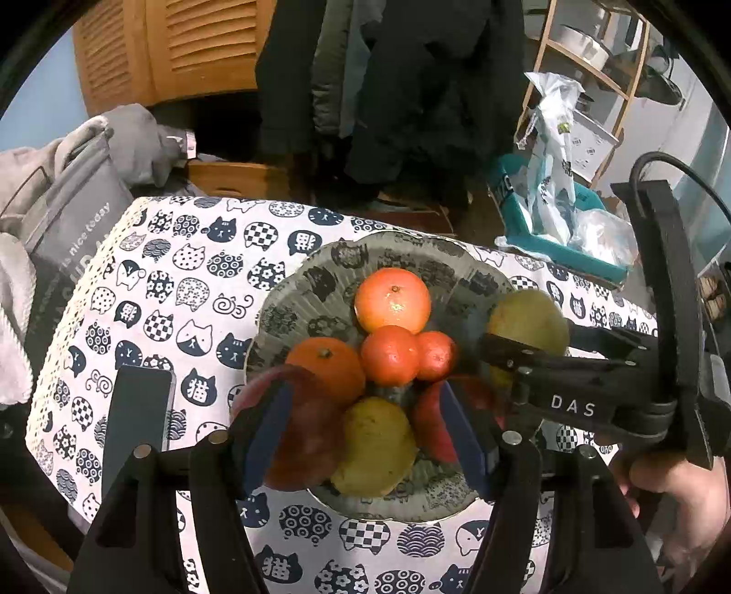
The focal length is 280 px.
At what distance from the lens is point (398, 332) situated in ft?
0.676

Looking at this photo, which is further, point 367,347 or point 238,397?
point 367,347

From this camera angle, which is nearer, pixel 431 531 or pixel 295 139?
pixel 431 531

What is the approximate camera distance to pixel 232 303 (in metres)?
0.263

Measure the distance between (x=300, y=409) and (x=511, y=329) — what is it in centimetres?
13.8

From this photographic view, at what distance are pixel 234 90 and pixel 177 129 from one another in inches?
11.34

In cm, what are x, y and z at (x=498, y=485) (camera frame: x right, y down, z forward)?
(3.9, 5.1, 6.1)

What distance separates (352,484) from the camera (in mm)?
154

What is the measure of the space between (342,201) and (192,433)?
0.673 m

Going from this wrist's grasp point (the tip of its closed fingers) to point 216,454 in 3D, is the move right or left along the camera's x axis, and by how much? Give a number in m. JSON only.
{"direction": "left", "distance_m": 0.042}

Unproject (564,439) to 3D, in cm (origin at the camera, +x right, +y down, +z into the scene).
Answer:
(19.7, 12.9, 20.1)

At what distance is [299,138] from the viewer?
43.0 centimetres

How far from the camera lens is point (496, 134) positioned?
1.301ft

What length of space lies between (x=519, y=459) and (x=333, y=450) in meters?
0.097

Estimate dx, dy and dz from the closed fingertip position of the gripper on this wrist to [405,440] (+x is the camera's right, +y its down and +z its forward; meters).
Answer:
(0.028, 0.053, 0.040)

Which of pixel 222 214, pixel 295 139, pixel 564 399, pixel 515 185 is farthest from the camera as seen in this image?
pixel 515 185

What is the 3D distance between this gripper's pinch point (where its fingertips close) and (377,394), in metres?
0.106

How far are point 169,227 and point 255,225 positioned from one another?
0.124 meters

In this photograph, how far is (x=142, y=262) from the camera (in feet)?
0.838

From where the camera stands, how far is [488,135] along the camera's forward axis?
405mm

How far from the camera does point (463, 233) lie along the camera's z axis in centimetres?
60.9

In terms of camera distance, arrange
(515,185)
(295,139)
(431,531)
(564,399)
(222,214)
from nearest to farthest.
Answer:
(564,399) < (431,531) < (222,214) < (295,139) < (515,185)

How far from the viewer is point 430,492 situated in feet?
0.638

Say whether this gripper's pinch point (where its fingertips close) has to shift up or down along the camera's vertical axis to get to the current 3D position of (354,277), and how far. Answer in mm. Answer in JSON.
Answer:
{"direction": "up", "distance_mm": 67}

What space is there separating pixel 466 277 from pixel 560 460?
247 millimetres

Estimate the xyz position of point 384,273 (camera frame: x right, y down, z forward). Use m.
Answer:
(0.018, -0.029, 0.236)

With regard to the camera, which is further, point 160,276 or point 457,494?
point 160,276
